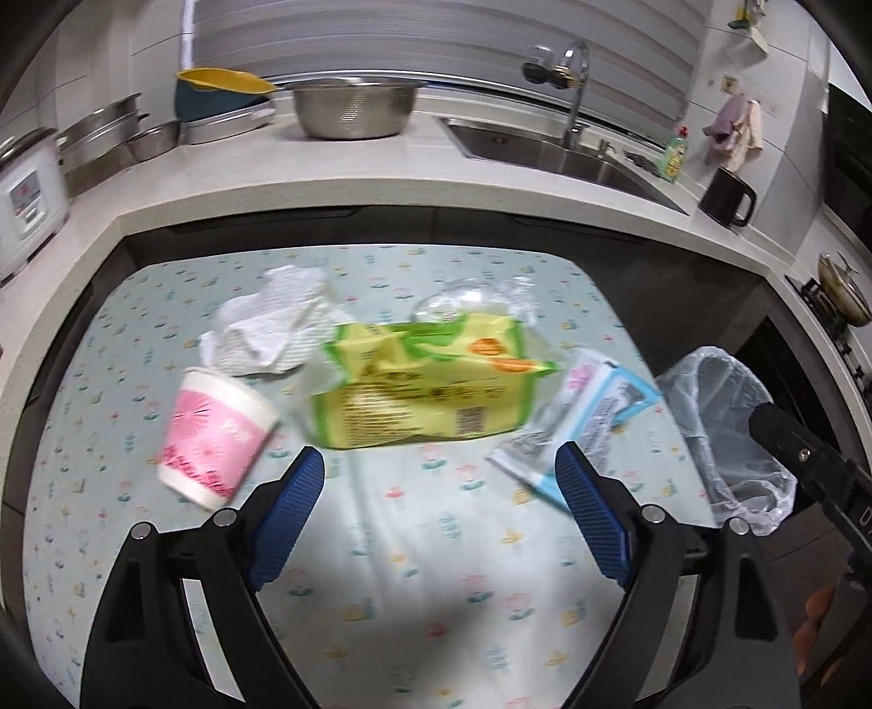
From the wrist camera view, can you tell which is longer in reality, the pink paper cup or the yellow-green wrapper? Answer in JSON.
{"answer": "yellow-green wrapper"}
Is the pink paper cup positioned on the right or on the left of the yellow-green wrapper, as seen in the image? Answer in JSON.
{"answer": "left"}
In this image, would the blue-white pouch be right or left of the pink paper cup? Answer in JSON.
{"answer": "right"}
